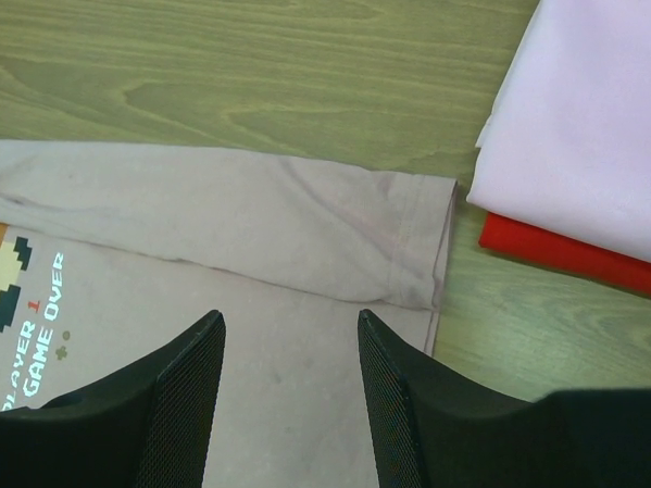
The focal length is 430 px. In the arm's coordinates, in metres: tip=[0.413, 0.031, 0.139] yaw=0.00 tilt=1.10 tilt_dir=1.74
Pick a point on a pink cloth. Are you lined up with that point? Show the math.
Pink cloth: at (562, 169)
Where the gripper would land if lowered straight down: (358, 333)
Error right in the picture ≈ 0.110 m
Error up in the picture ≈ 0.072 m
Picture right, in the arm's axes = (cos(yaw), sin(yaw)) = (cos(0.00), sin(0.00)) = (1.000, 0.000)
Picture up, in the arm's axes = (-sin(yaw), cos(yaw)) = (0.000, 1.000)
Move = error right × picture right + error up × picture up = 0.110 × (1.000, 0.000) + 0.072 × (0.000, 1.000) = (0.110, 0.072) m
Target = tip + move = (0.413, 0.031) + (0.110, 0.072) = (0.523, 0.103) m
Length of the move = √(0.110² + 0.072²) = 0.131 m
Lined up (within 0.02 m)? 0.131 ≥ 0.02, so no
